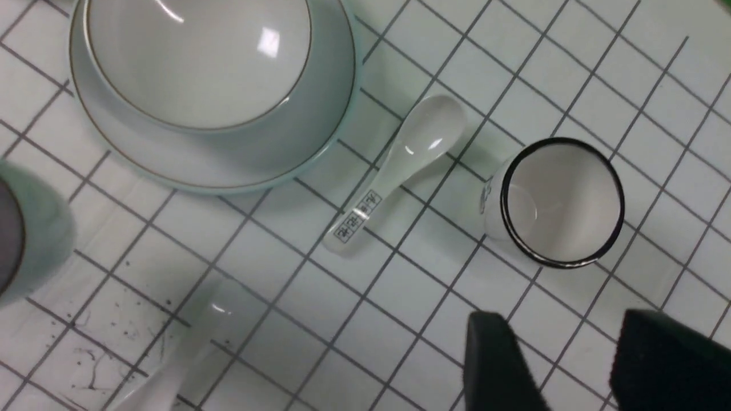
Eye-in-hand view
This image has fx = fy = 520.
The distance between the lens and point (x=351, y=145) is 14.3 inches.
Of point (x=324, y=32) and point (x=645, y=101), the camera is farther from point (x=645, y=101).
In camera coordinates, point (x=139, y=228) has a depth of 13.2 inches.
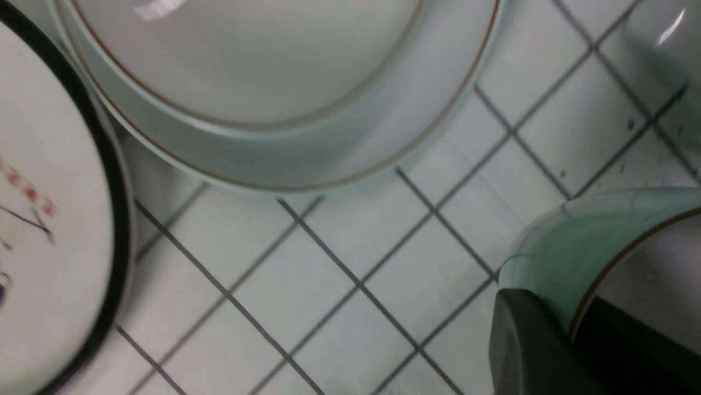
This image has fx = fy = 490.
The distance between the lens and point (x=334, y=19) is 8.3 inches.
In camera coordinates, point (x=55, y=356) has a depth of 8.9 inches.
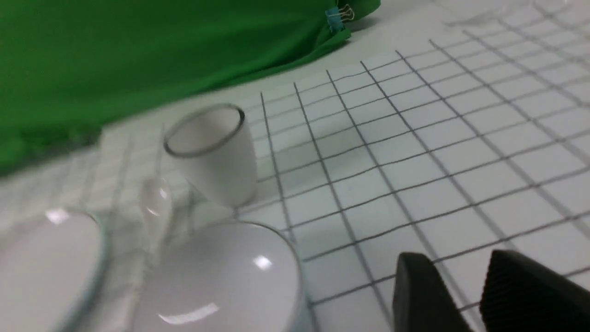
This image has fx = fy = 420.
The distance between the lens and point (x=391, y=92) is 19.5 inches.
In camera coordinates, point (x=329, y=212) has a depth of 14.3 inches.
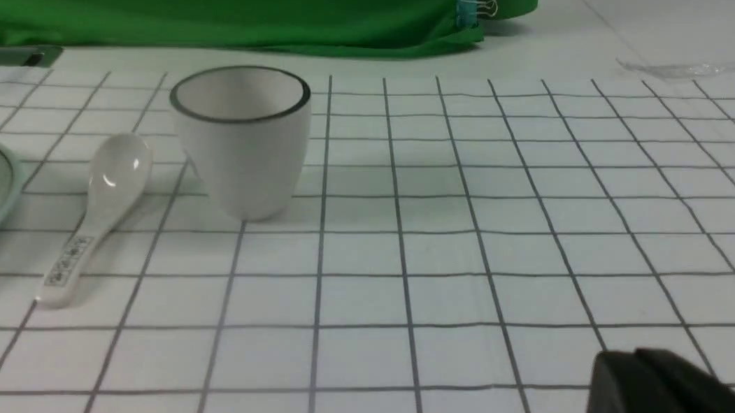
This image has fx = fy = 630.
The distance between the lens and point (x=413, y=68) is 23.9 inches.
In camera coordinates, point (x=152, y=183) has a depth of 16.9 inches.
